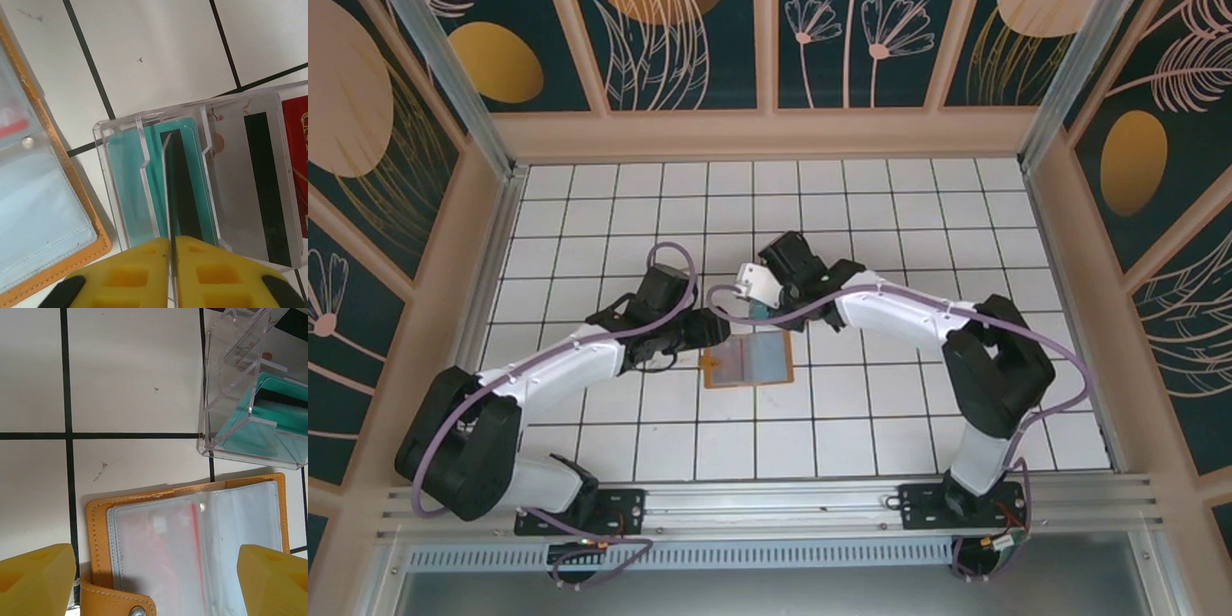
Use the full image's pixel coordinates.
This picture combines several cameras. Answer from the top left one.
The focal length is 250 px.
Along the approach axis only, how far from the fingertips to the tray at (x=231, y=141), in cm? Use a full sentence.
Ignoring sideways offset, the tray at (x=231, y=141) is ahead of the fingertips along the gripper's axis by 6.4 cm.

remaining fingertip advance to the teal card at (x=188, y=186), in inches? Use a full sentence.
Projected onto the approach axis, the distance from the fingertips to the teal card at (x=188, y=186) comes to 1.8 in.

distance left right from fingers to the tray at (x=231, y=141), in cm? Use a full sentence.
The off-center distance of the tray at (x=231, y=141) from the gripper centerline is 3.4 cm to the right.

